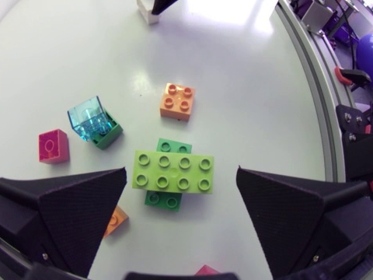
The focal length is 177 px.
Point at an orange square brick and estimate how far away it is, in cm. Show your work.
Position in the image: (177, 101)
Edges: (162, 99), (192, 105)
Size in the image = √((192 − 162)² + (105 − 99)²) = 31 px
True size ≈ 3.1 cm
Distance = focal length × true size / size in the image = 177 × 3.1 / 31 = 17.7 cm
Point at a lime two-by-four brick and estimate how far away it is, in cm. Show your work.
Position in the image: (172, 171)
Edges: (133, 170), (213, 174)
Size in the image = √((213 − 133)² + (174 − 170)²) = 80 px
True size ≈ 6.2 cm
Distance = focal length × true size / size in the image = 177 × 6.2 / 80 = 13.7 cm
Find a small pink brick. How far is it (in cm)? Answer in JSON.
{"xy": [53, 145], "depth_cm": 15.2}
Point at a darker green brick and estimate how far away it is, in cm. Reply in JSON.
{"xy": [169, 200], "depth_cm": 14.6}
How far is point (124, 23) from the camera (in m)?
0.24
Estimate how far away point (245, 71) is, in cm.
21.9
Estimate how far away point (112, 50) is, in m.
0.22
